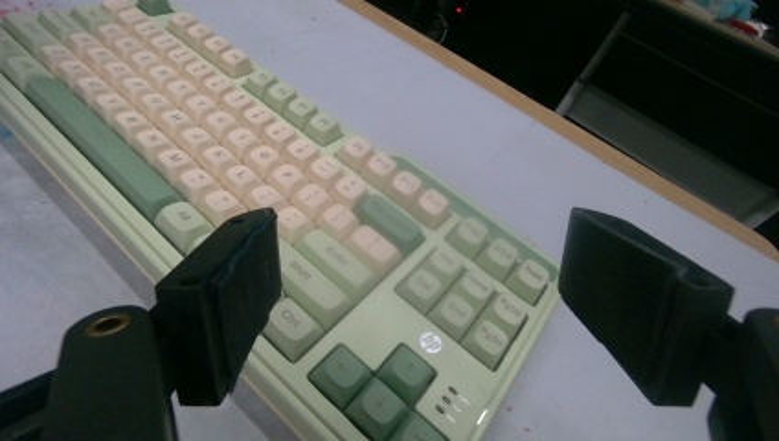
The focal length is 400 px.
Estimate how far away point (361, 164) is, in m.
0.23
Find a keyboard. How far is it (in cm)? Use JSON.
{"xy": [177, 136], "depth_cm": 21.6}
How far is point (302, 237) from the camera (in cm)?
19.2
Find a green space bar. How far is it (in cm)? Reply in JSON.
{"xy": [96, 140], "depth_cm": 19.8}
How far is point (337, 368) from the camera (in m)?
0.15
